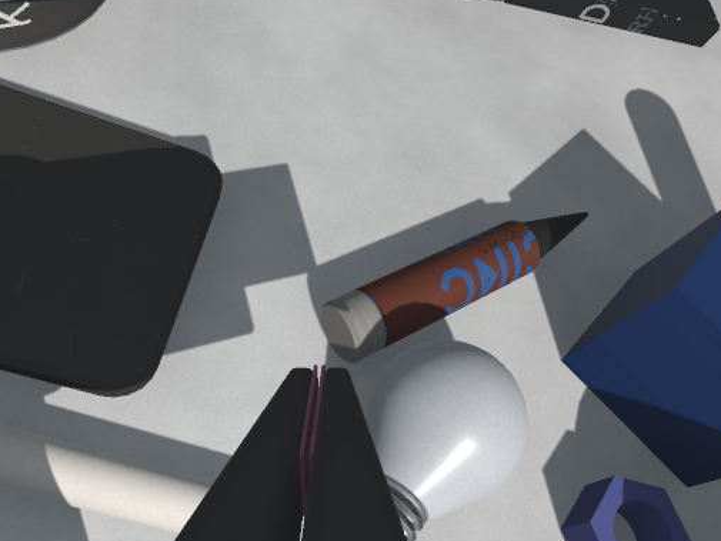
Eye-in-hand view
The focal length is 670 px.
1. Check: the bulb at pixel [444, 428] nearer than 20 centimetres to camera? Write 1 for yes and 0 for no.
1
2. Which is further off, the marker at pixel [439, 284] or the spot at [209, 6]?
the spot at [209, 6]
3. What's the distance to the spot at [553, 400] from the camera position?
19.0 centimetres
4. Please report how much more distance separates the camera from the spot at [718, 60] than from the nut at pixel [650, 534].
12.6 centimetres
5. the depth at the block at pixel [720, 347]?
15.6 centimetres
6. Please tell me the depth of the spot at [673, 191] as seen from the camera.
24.7 centimetres
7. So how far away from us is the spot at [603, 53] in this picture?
27.4 centimetres
